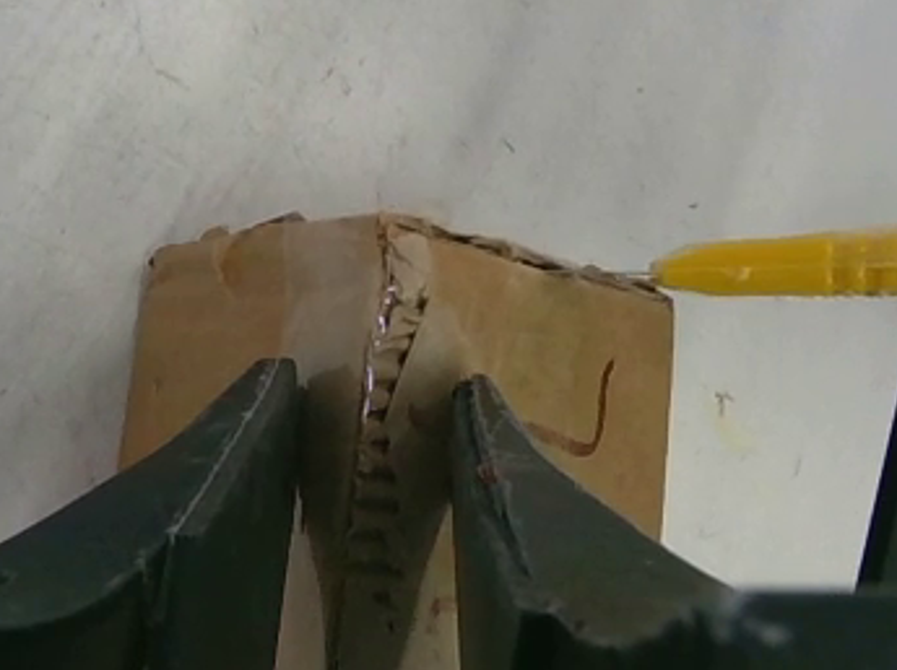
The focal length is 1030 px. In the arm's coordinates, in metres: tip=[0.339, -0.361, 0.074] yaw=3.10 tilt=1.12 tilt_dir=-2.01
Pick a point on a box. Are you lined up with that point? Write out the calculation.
Box: pixel (388, 305)
Going straight down, the gripper lands at: (368, 393)
Error right in the image ≈ -0.003 m
Error up in the image ≈ 0.012 m
Image right, in the arm's axes = (cos(yaw), sin(yaw)) = (cos(3.10), sin(3.10)) = (-0.999, 0.042)
Image up, in the arm's axes = (-sin(yaw), cos(yaw)) = (-0.042, -0.999)
Move = error right × image right + error up × image up = -0.003 × (-0.999, 0.042) + 0.012 × (-0.042, -0.999) = (0.002, -0.012) m
Goal = tip + move = (0.339, -0.361) + (0.002, -0.012) = (0.341, -0.373) m
Length of the move = √(0.002² + (-0.012)²) = 0.012 m
Lined up (within 0.02 m)? 0.012 < 0.02, so yes
